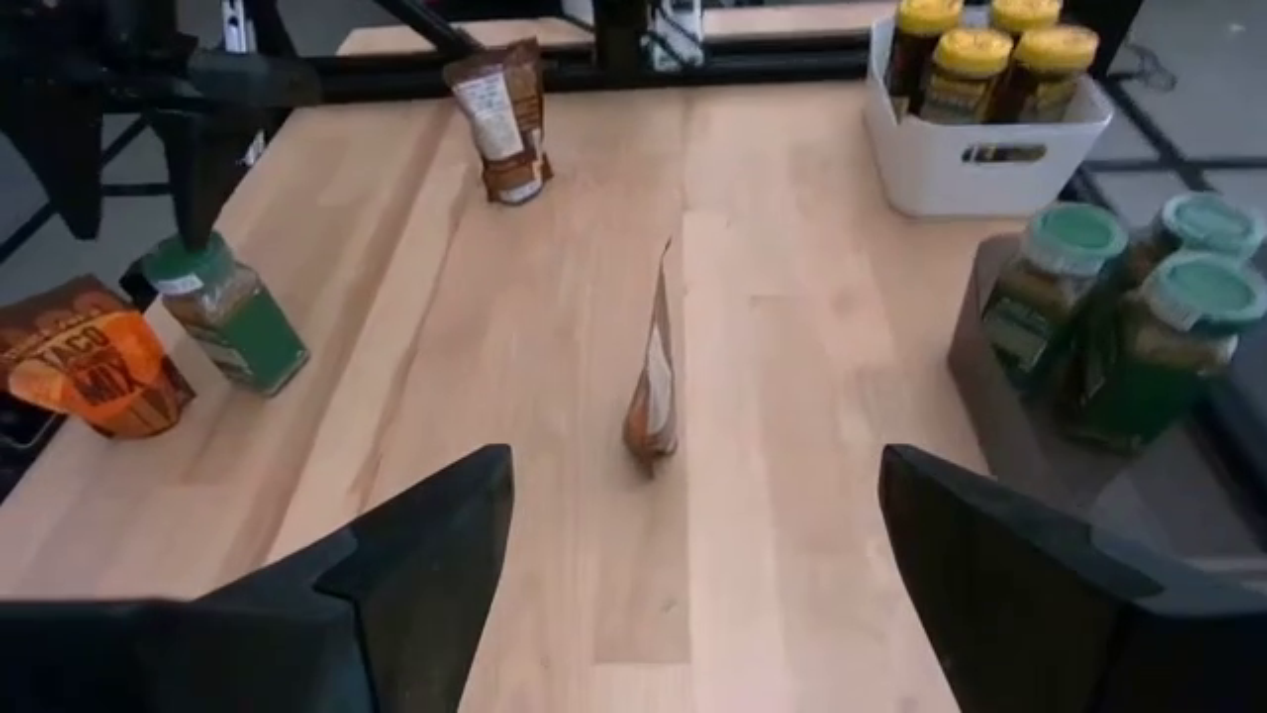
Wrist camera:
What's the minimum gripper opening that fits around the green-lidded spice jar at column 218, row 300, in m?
roughly 0.05 m
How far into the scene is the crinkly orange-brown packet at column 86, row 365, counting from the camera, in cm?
roughly 37 cm
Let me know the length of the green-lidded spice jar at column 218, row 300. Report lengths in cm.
roughly 11 cm
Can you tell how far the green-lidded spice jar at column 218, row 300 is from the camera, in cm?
roughly 37 cm
